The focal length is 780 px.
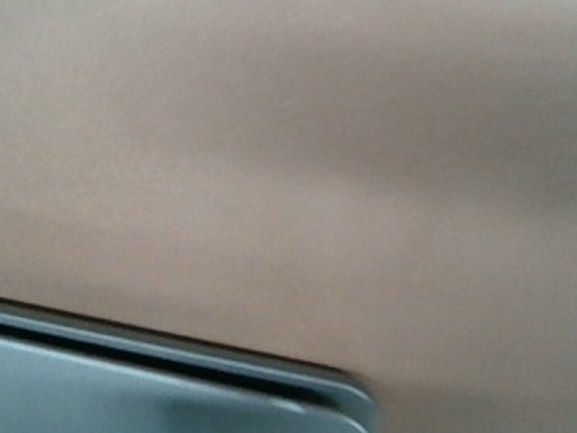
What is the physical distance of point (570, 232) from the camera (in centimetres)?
17.7

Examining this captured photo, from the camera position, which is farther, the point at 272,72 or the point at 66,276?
the point at 66,276

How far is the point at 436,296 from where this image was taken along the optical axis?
18.5 centimetres

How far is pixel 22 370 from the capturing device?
0.20 m

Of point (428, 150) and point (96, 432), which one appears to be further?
point (96, 432)

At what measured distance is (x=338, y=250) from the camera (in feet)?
0.60

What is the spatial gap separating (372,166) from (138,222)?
0.189 ft

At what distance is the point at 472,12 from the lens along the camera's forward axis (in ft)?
0.53

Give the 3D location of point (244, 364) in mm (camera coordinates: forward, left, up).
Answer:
(190, 11, -36)

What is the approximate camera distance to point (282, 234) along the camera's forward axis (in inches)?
7.24

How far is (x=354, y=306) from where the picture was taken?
0.19 metres

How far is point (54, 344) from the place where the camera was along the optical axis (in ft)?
0.64

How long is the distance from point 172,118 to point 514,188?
0.08 meters

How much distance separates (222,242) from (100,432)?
61 mm

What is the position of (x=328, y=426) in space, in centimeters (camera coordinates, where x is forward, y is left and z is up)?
(18.9, -0.9, -5.1)

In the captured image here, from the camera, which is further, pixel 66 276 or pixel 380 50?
pixel 66 276

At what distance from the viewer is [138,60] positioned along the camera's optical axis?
0.17 meters

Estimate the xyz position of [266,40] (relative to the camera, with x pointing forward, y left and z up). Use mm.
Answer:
(169, 5, 39)

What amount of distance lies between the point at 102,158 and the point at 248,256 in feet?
0.14

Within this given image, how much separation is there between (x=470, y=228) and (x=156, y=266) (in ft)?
0.25

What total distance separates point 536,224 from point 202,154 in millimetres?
78
